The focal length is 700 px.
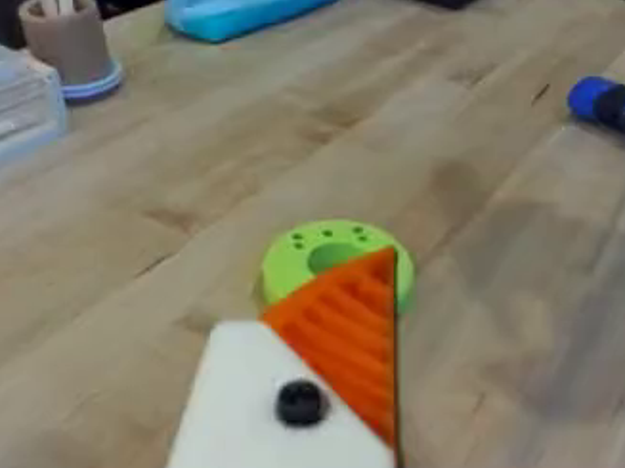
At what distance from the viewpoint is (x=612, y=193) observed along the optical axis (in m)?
0.511

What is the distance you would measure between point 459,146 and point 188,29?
30.2cm

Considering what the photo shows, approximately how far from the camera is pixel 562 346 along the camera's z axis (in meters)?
0.384

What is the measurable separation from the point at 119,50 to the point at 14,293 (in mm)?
335

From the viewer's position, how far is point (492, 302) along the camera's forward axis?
412mm

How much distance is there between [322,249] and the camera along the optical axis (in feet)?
1.387

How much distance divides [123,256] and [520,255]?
25.3 cm

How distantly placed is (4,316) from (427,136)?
1.104ft

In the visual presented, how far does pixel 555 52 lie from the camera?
72.1 cm

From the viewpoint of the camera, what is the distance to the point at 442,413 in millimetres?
348

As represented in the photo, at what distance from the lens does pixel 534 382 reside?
1.194 ft

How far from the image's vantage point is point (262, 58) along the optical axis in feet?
2.217

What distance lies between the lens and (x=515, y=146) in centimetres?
56.1

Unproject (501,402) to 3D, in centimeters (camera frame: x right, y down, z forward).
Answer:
(9.9, 8.8, 35.3)

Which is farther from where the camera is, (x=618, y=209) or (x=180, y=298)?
(x=618, y=209)

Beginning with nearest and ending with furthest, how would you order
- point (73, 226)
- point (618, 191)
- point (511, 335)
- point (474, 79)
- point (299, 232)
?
1. point (511, 335)
2. point (299, 232)
3. point (73, 226)
4. point (618, 191)
5. point (474, 79)

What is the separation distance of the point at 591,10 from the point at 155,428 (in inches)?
29.23

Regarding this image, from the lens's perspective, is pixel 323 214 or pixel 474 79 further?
pixel 474 79

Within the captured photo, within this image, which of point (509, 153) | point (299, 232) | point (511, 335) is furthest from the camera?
point (509, 153)

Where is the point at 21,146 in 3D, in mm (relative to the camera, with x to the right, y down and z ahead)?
(-207, -63, 528)

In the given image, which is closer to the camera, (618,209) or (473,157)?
(618,209)

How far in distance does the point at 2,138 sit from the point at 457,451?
389 millimetres

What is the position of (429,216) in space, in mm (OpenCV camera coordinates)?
(82, -12, 480)
